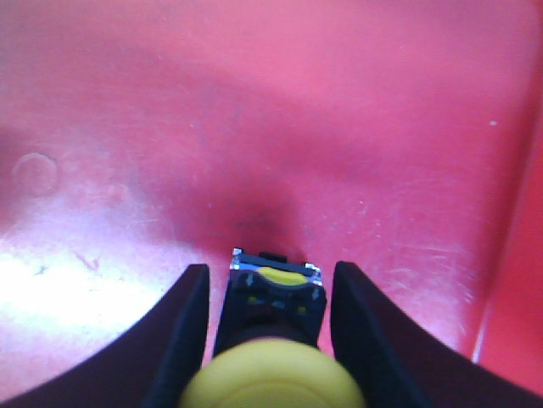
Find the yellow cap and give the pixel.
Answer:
[270,378]

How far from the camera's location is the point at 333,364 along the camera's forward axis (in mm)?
82

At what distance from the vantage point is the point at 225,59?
152 mm

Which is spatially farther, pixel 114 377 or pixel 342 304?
pixel 342 304

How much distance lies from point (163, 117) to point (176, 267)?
2.16 inches

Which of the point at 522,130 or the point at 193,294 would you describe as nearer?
the point at 193,294

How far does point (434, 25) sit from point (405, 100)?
0.029 metres

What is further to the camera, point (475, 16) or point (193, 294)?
point (475, 16)

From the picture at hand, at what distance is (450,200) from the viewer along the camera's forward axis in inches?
6.28

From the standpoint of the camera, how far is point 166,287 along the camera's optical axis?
0.157 metres

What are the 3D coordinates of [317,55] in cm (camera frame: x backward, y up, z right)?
(-15.3, 4.9, 1.7)

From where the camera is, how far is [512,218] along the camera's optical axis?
15.9 cm

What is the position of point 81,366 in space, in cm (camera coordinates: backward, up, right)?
(-7.5, -3.1, -3.4)

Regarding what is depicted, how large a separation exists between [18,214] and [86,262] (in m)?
0.030

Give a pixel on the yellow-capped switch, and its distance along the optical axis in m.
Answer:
(272, 299), 0.118 m

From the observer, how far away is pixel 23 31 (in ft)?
0.487

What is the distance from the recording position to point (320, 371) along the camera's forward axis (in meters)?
0.080

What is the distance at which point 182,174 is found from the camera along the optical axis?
0.505 ft

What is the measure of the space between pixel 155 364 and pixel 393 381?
1.65 inches
